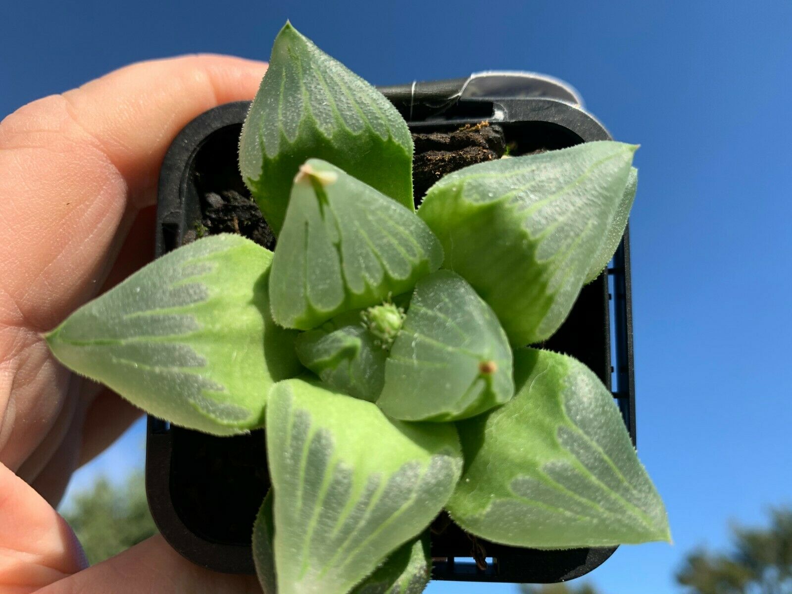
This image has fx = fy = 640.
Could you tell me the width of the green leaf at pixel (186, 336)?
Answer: 2.8 cm.
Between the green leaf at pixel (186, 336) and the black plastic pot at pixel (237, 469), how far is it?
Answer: 4.3 cm.
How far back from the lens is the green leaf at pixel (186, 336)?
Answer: 7.4 cm.
